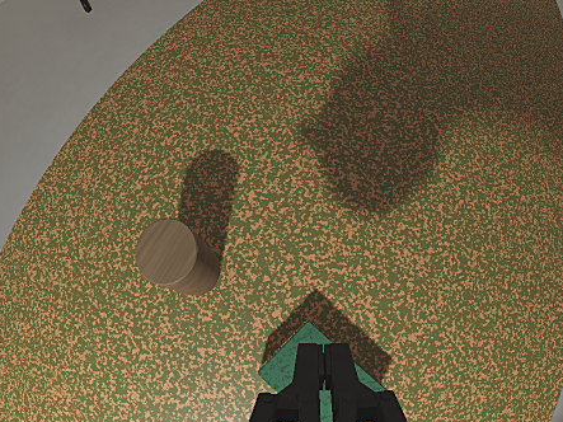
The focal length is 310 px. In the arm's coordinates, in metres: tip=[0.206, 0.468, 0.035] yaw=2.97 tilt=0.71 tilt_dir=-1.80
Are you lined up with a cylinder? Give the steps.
Cylinder: at (177, 258)
Where the gripper would land if lowered vertically: (307, 339)
Error right in the image ~ -0.095 m
Error up in the image ~ 0.054 m
Image right, in the arm's axes = (cos(yaw), sin(yaw)) = (cos(2.97), sin(2.97)) = (-0.985, 0.171)
Image up, in the arm's axes = (-sin(yaw), cos(yaw)) = (-0.171, -0.985)
Move = error right * image right + error up * image up = -0.095 * (-0.985, 0.171) + 0.054 * (-0.171, -0.985) = (0.084, -0.069) m
Target = tip + move = (0.206, 0.468) + (0.084, -0.069) = (0.290, 0.399) m
Distance to move = sqrt(0.084**2 + (-0.069)**2) = 0.109 m
Lined up (within 0.02 m)? 0.109 >= 0.02, so no
